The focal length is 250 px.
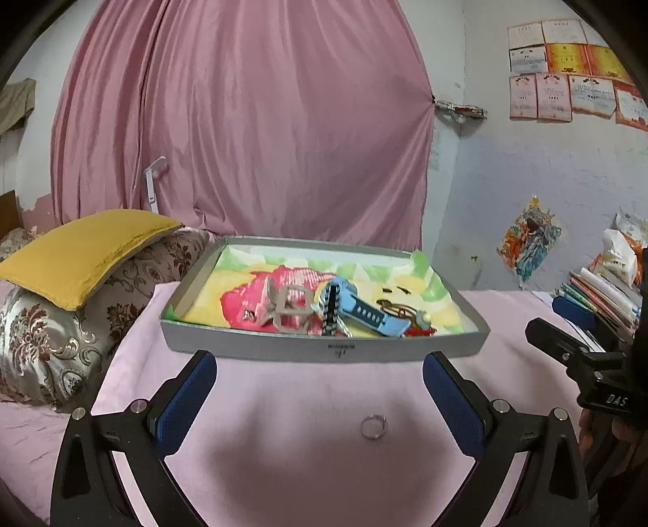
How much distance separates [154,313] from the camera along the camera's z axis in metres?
0.24

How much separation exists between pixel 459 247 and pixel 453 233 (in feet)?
0.32

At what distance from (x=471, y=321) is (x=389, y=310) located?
10.8 cm

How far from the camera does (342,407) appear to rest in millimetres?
180

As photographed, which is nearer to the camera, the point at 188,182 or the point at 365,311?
the point at 365,311

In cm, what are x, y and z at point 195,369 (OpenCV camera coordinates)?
(-5.0, 3.5, 8.6)

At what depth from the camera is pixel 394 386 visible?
0.20m

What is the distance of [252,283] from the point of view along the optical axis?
0.33 m

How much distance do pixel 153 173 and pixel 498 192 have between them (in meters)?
1.80

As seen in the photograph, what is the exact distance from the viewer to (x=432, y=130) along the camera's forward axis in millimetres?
1150

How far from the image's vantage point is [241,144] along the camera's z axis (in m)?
1.08

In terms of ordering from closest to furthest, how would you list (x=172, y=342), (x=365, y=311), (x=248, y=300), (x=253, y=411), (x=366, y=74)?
(x=253, y=411) → (x=172, y=342) → (x=365, y=311) → (x=248, y=300) → (x=366, y=74)

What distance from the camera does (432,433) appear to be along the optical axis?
158mm

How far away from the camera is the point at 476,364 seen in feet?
0.76

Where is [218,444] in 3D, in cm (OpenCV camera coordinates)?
(-6.9, 11.1, 13.4)

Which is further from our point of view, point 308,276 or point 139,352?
point 308,276

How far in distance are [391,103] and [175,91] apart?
115.3cm
